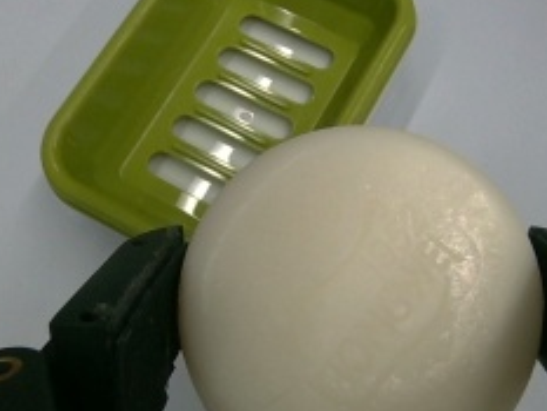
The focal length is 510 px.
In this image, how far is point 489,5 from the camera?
0.225 metres

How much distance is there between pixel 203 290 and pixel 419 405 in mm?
38

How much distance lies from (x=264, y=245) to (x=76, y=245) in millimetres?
142

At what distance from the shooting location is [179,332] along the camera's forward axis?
8.7cm

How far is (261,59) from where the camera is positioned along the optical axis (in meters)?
0.213

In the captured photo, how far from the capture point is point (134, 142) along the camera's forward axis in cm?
20.3

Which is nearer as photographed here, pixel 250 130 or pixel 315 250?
pixel 315 250

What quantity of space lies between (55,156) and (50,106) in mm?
56

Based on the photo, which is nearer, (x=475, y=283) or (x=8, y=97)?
(x=475, y=283)

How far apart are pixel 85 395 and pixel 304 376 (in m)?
0.031

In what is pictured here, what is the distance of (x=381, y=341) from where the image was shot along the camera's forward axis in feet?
0.250

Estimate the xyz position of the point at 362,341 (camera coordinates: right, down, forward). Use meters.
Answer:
(0.014, 0.021, 0.077)

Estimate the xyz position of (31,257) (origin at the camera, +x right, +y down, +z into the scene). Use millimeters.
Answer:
(-93, 20, 202)

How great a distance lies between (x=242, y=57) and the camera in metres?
0.216

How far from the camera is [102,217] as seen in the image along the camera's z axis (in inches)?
6.66

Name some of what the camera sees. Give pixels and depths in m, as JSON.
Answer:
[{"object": "green soap dish", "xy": [200, 76], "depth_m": 0.212}]

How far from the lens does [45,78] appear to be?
0.227 meters
